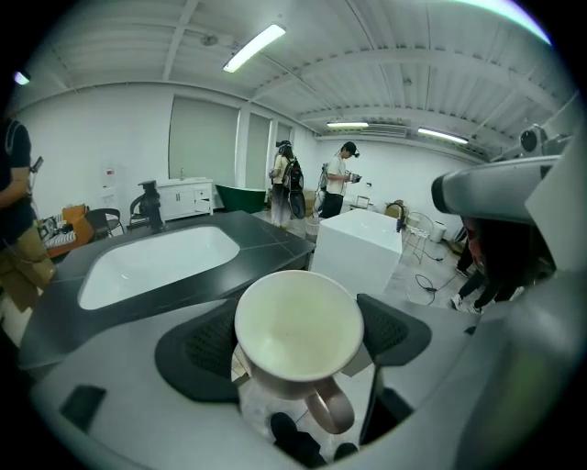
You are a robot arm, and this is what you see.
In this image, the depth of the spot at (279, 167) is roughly 2026 millimeters.
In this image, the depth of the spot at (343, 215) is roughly 1662 millimeters.
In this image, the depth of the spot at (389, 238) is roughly 1126 millimeters.
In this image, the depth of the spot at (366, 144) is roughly 3921 millimeters.
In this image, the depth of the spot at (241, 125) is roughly 2757 millimeters.
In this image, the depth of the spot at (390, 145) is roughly 3481 millimeters.
